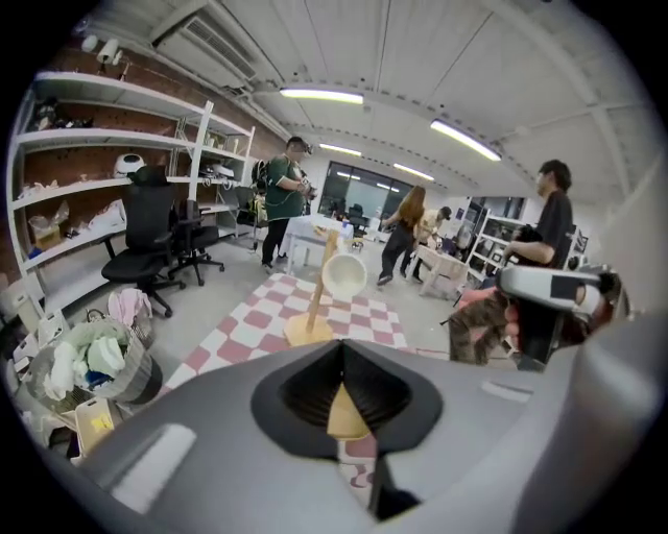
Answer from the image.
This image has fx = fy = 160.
- Give me the range from the camera to the point at <466, 147>.
- 6.8 ft from the camera.
- how about the point at <372, 186>, is it farther than 10 ft from the camera
- yes
- camera to the point at <325, 192> distance pls
- About 18.7 ft.
- Can you tell if the point at <459, 190> is more than 35 ft away from the camera?
- no
- please estimate depth for the point at <325, 134>
- It's 11.3 ft away.
- Between the point at <466, 195> and the point at <439, 135>, what's closest to the camera?
- The point at <439, 135> is closest.
